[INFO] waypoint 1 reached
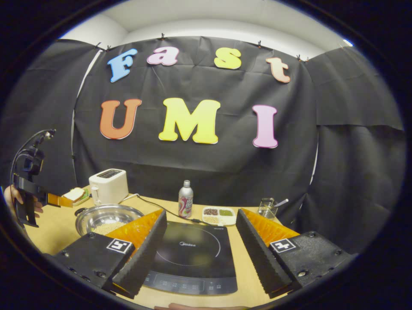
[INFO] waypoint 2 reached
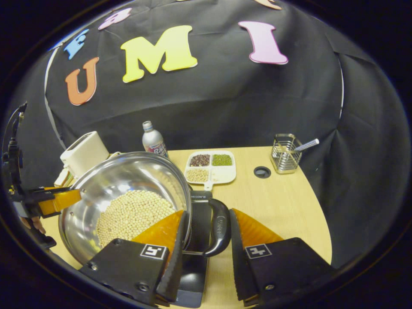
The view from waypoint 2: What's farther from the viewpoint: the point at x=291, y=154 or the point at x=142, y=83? That would be the point at x=142, y=83.
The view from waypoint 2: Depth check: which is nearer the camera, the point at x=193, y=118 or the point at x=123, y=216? Closer: the point at x=123, y=216
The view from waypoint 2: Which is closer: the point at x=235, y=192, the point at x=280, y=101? The nearer one is the point at x=235, y=192.
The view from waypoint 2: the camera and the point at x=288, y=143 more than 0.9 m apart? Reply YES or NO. NO
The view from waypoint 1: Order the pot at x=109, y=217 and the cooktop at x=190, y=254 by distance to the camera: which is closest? It's the cooktop.
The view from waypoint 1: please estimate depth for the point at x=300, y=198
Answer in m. It's 0.82 m away.
